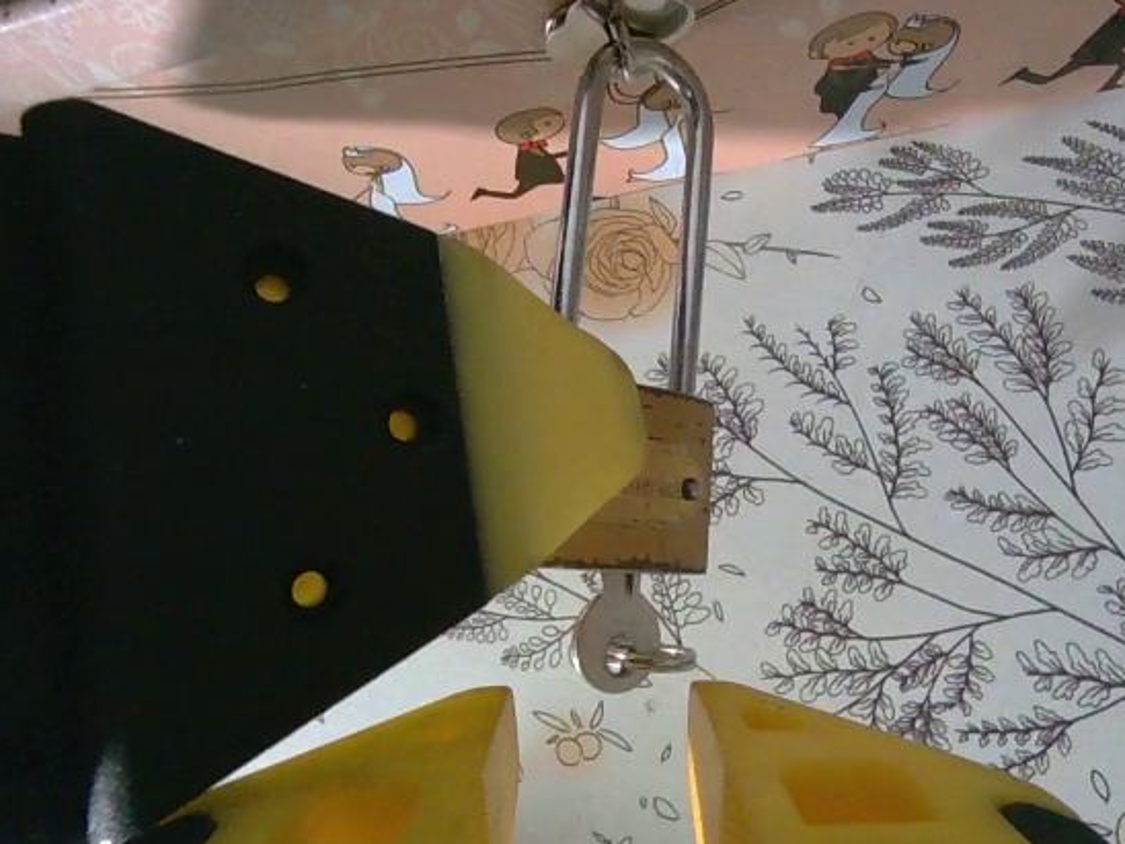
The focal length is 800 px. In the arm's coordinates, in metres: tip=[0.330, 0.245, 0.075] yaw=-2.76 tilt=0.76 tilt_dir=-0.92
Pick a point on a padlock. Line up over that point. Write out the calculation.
Padlock: pixel (664, 485)
Spot straight below the gripper: (678, 698)
Error right in the image ≈ 0.007 m
Error up in the image ≈ 0.030 m
Image right, in the arm's axes = (cos(yaw), sin(yaw)) = (cos(-2.76), sin(-2.76)) = (-0.928, -0.372)
Image up, in the arm's axes = (-sin(yaw), cos(yaw)) = (0.372, -0.928)
Move = error right · image right + error up · image up = 0.007 · (-0.928, -0.372) + 0.030 · (0.372, -0.928) = (0.005, -0.030) m
Goal = tip + move = (0.330, 0.245) + (0.005, -0.030) = (0.335, 0.215) m
Distance to move = √(0.005² + (-0.030)²) = 0.030 m
Lined up to begin with (within 0.02 m)? 0.030 ≥ 0.02, so no
